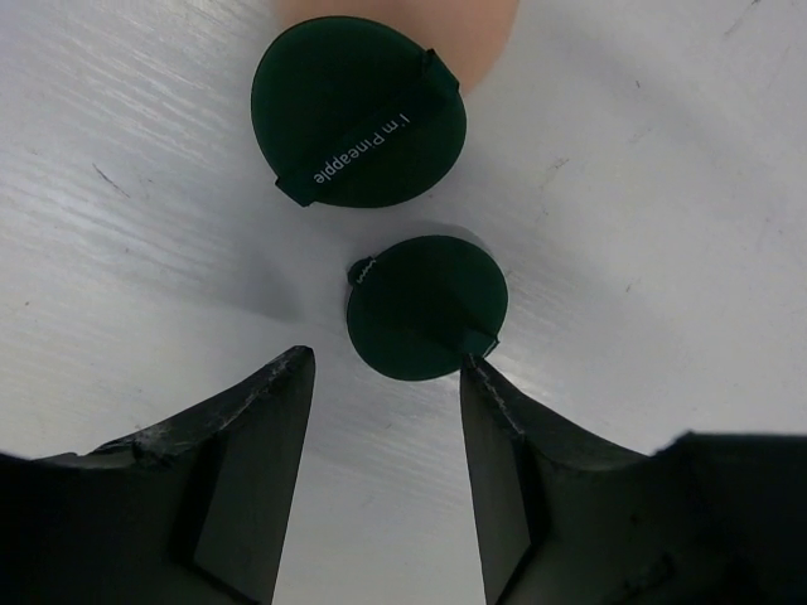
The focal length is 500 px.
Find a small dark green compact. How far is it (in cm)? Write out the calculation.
Location: (429, 306)
Opposite edges: (350, 333), (504, 281)
Apparent size = √((504 - 350)² + (333 - 281)²) = 163 px
True size ≈ 5.3 cm
Distance from the camera = focal length × true size / apparent size = 500 × 5.3 / 163 = 16.3 cm
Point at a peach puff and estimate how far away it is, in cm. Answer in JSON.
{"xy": [469, 25], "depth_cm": 12.0}
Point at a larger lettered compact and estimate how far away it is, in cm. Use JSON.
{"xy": [356, 112], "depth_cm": 11.3}
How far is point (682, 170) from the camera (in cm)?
15.6
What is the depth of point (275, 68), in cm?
11.0
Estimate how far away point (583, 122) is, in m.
0.143
